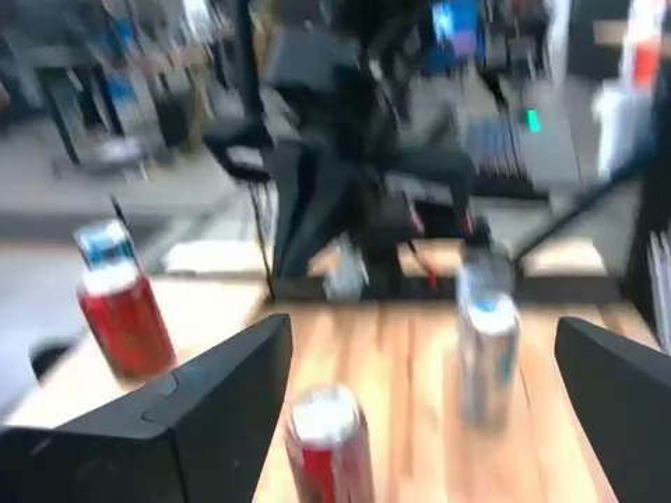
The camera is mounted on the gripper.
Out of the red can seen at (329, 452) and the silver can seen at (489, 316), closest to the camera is the red can.
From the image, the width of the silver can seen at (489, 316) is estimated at 2 inches.
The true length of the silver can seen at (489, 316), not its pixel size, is 5 inches.
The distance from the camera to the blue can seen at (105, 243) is 20 inches.
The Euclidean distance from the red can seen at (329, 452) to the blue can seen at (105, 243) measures 14 inches.
